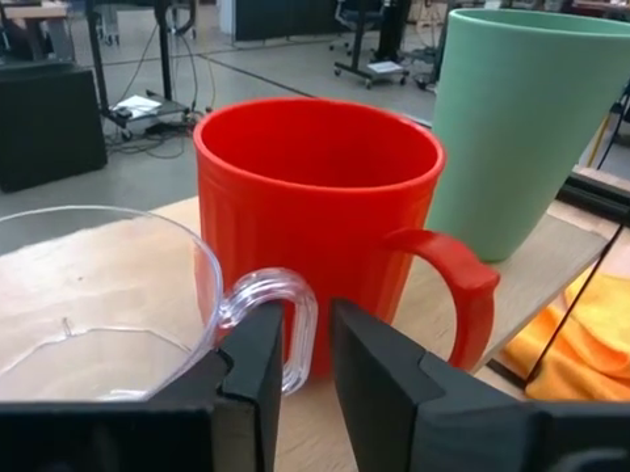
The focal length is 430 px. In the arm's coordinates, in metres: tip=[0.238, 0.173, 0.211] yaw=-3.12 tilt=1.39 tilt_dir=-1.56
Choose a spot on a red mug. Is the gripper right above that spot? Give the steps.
Red mug: at (316, 223)
Spot straight below the gripper: (284, 455)
Offset right in the image: about 0.002 m
Offset up in the image: about 0.023 m
Image right, in the arm's axes = (cos(yaw), sin(yaw)) = (cos(-3.12), sin(-3.12)) = (-1.000, -0.022)
Image up, in the arm's axes = (-sin(yaw), cos(yaw)) = (0.022, -1.000)
Move = offset right * image right + offset up * image up = 0.002 * (-1.000, -0.022) + 0.023 * (0.022, -1.000) = (-0.001, -0.023) m
New position = tip + move = (0.238, 0.173) + (-0.001, -0.023) = (0.237, 0.150) m
Length of the move = sqrt((-0.001)^2 + (-0.023)^2) = 0.023 m
Lined up (within 0.02 m)? 0.023 >= 0.02, so no
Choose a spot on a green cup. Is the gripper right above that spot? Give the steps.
Green cup: at (526, 119)
Spot straight below the gripper: (284, 455)
Offset right in the image: about 0.106 m
Offset up in the image: about 0.111 m
Image right, in the arm's axes = (cos(yaw), sin(yaw)) = (cos(-3.12), sin(-3.12)) = (-1.000, -0.022)
Image up, in the arm's axes = (-sin(yaw), cos(yaw)) = (0.022, -1.000)
Move = offset right * image right + offset up * image up = 0.106 * (-1.000, -0.022) + 0.111 * (0.022, -1.000) = (-0.104, -0.113) m
New position = tip + move = (0.238, 0.173) + (-0.104, -0.113) = (0.134, 0.060) m
Length of the move = sqrt((-0.104)^2 + (-0.113)^2) = 0.154 m
Lined up (within 0.02 m)? 0.154 >= 0.02, so no
